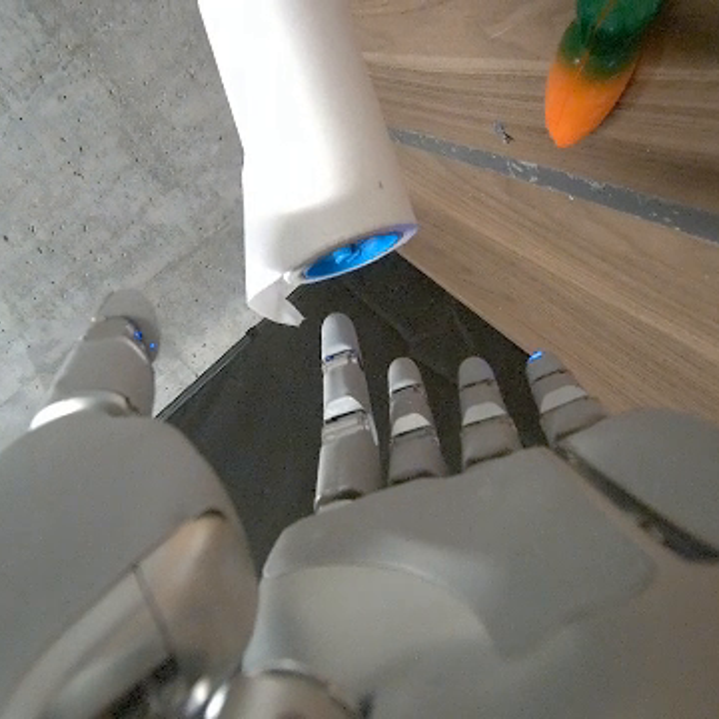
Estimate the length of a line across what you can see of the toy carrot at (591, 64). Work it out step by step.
Real size ≈ 3.6 cm
Opposite edges: (560, 50), (629, 81)
Apparent size = √((629 - 560)² + (81 - 50)²) = 76 px
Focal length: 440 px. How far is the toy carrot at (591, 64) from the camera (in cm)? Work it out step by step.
Depth = focal length × real size / apparent size = 440 × 3.6 / 76 = 20.8 cm
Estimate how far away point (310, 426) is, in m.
0.651
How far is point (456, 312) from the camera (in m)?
0.647
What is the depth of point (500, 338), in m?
0.577
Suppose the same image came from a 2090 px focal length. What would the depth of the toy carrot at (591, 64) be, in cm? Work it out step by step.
Depth = focal length × real size / apparent size = 2090 × 3.6 / 76 = 99.0 cm
